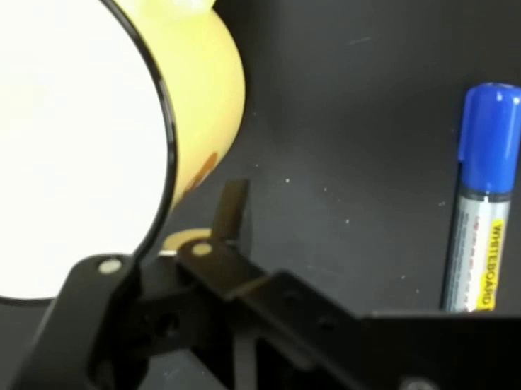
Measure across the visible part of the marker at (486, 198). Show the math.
Physical size ≈ 1.8 cm
Edges: (457, 195), (509, 202)
Size in pixels = √((509 - 457)² + (202 - 195)²) = 52 px
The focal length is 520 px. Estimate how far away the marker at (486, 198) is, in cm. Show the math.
Depth = focal length · physical size / size in pixels = 520 · 1.8 / 52 = 18.0 cm
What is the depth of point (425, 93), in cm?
18.9
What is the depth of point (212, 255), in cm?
11.3
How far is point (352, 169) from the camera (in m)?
0.20
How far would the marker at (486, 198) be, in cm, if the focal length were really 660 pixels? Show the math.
Depth = focal length · physical size / size in pixels = 660 · 1.8 / 52 = 22.8 cm
